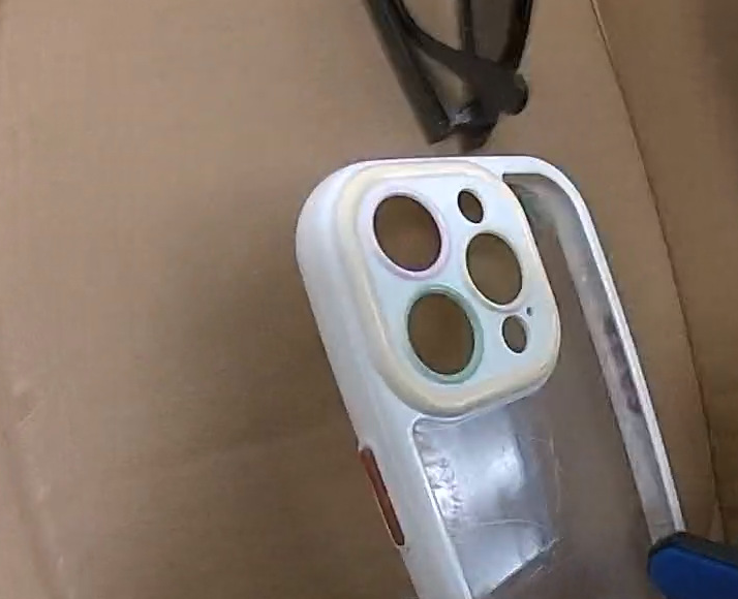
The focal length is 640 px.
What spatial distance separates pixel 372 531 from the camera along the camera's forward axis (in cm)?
11.9

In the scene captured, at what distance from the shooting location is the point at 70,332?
109 millimetres

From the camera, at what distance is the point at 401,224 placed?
11.5 centimetres

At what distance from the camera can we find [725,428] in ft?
0.510

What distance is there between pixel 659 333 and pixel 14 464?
15.7cm

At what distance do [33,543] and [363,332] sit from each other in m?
0.070

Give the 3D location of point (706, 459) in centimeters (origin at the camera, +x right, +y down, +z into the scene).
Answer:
(9.5, 4.3, 15.8)

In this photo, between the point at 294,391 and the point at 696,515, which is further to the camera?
the point at 696,515

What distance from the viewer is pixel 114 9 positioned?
0.124 m

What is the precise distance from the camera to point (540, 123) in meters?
0.160

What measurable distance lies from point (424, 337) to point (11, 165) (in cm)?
8.9

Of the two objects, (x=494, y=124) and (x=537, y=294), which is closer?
(x=537, y=294)

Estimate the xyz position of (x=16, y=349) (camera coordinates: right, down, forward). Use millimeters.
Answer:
(-65, 5, 104)

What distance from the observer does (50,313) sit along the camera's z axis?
10.8 cm

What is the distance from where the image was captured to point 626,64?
6.76 inches

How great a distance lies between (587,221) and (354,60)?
66 mm

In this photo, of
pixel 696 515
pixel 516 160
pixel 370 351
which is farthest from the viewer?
pixel 696 515

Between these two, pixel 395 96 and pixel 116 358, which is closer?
pixel 116 358

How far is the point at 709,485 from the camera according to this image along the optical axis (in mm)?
157

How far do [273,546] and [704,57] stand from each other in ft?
0.521

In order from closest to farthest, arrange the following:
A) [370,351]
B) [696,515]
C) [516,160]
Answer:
[370,351] → [516,160] → [696,515]

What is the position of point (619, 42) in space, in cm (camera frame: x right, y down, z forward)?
(7.0, -8.2, 17.3)

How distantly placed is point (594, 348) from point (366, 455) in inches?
2.65
